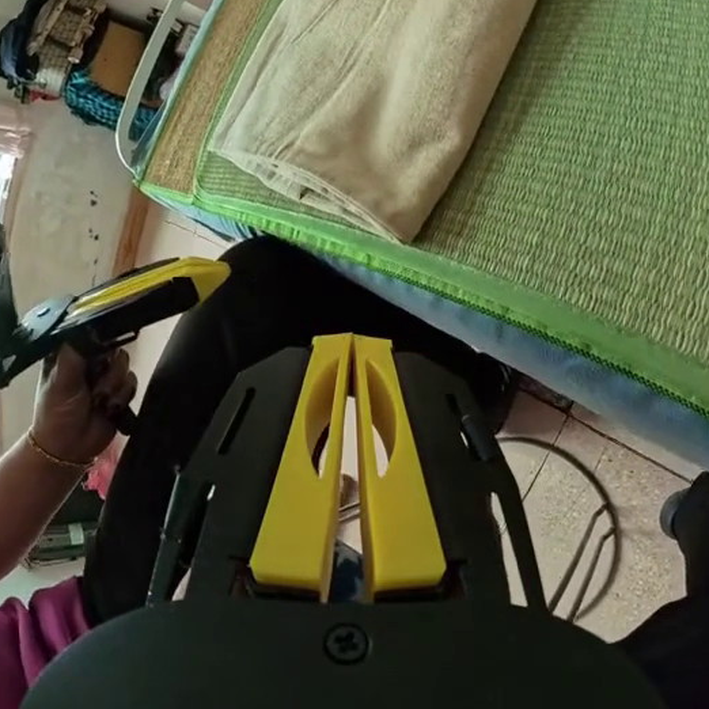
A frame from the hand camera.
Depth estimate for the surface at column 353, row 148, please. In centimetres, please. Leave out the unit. 28.5
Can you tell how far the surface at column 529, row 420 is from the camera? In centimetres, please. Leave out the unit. 80.7
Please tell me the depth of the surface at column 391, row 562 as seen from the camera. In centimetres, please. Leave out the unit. 6.2
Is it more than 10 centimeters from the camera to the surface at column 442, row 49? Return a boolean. true
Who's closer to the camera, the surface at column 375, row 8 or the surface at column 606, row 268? surface at column 606, row 268
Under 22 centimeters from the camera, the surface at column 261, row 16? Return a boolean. false
